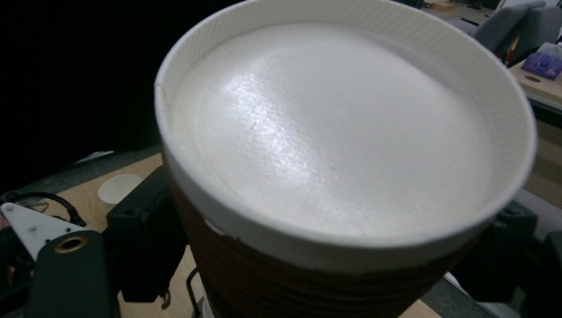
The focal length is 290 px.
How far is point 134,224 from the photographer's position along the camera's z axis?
0.06m

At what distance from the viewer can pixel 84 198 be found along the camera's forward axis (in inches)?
23.85

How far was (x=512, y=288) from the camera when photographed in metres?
0.07

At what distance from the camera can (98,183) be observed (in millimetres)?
643

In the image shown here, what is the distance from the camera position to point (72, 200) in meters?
0.60

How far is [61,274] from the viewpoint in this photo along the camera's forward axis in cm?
5.3

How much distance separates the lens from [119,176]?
21.50 inches
